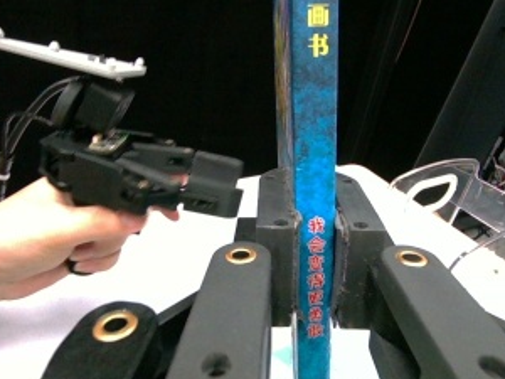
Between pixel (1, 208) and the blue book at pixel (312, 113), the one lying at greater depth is pixel (1, 208).
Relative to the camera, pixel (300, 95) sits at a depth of 0.076 metres.
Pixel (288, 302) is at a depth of 0.082 metres.
